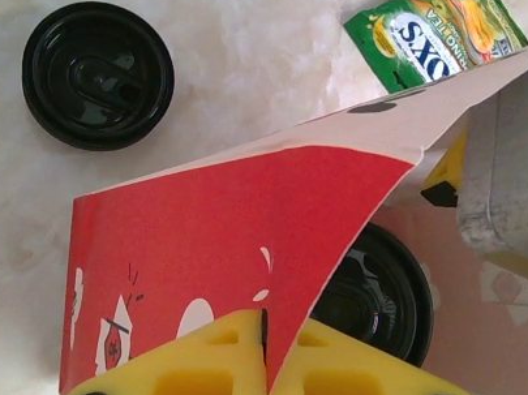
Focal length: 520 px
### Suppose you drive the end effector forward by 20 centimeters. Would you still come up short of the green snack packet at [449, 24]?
yep

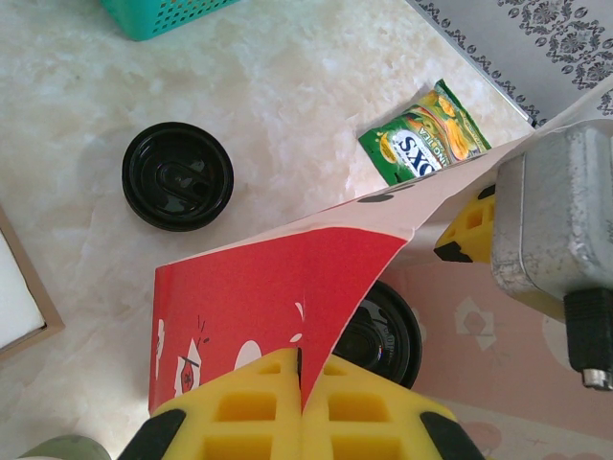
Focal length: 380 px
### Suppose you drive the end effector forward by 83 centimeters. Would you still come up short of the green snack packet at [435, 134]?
nope

